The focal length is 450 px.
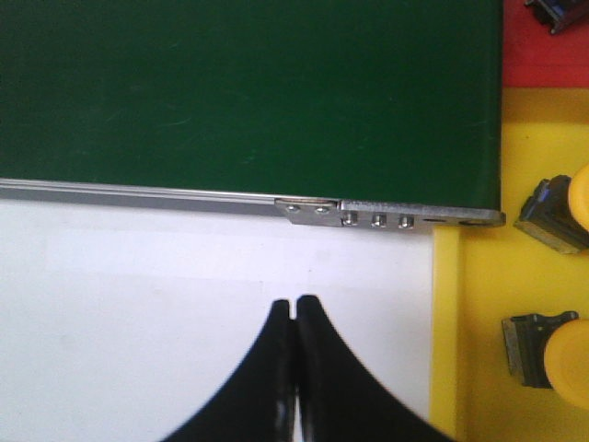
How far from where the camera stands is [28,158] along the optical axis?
255 millimetres

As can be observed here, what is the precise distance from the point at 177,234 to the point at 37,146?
99mm

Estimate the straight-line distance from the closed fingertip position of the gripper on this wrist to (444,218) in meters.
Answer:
0.134

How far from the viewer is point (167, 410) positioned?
0.949 feet

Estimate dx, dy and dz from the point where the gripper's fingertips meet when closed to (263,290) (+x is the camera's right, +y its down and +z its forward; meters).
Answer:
(-0.021, 0.020, 0.179)

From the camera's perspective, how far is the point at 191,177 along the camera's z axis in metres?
0.241

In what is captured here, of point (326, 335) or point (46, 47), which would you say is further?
point (46, 47)

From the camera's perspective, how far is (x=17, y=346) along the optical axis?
0.310 meters

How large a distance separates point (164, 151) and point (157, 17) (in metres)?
0.080

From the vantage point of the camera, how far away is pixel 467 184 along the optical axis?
8.74 inches

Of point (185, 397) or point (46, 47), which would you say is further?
point (185, 397)

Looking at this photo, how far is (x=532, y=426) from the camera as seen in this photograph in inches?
10.19

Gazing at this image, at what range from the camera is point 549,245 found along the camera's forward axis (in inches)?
10.63

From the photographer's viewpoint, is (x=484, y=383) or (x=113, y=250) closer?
(x=484, y=383)

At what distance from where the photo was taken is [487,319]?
27.2 centimetres

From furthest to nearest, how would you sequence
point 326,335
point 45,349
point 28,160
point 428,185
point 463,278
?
point 45,349, point 463,278, point 28,160, point 428,185, point 326,335

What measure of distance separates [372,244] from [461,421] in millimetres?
110

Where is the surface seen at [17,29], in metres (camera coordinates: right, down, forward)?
(-0.163, -0.108, 0.271)

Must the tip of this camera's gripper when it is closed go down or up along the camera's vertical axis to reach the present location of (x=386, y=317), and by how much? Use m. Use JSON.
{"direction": "down", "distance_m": 0.034}

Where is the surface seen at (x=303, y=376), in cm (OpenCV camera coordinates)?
(0.2, 3.3, 9.0)

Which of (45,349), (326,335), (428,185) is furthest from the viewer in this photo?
(45,349)

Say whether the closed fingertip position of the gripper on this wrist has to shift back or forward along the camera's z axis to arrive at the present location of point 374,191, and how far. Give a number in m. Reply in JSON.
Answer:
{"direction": "forward", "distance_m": 0.111}

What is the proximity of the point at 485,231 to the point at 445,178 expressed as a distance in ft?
0.254

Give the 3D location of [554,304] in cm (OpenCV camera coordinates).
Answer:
(15.5, 5.5, 26.9)

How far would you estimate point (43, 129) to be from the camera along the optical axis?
0.257 m

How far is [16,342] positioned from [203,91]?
0.217 metres

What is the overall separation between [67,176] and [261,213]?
0.118 meters
